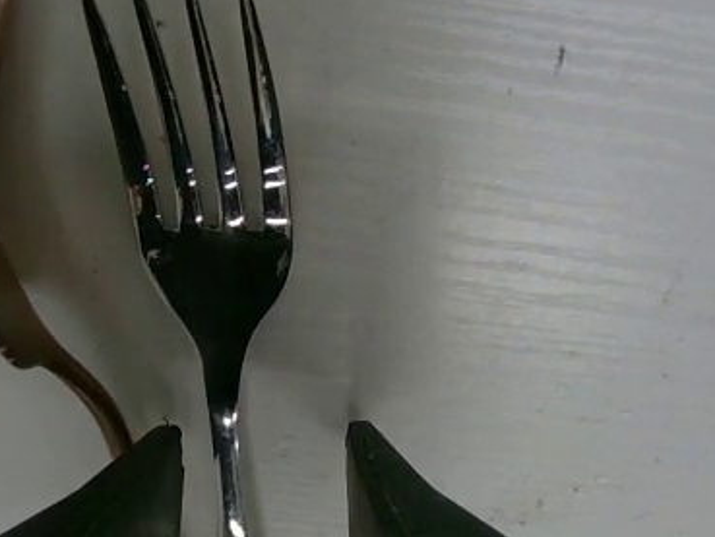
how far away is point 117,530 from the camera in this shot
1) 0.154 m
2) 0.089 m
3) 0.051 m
2
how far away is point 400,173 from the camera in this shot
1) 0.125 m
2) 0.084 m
1
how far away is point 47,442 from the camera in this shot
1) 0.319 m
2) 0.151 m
2
